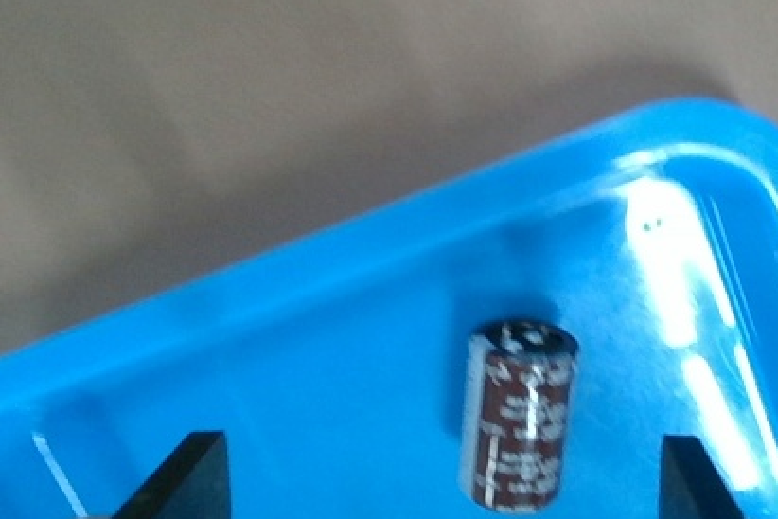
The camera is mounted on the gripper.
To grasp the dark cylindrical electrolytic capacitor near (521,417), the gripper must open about 2.9cm.
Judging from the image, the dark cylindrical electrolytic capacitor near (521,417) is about 5.3cm long.
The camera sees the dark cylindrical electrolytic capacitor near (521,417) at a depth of 19.4cm.
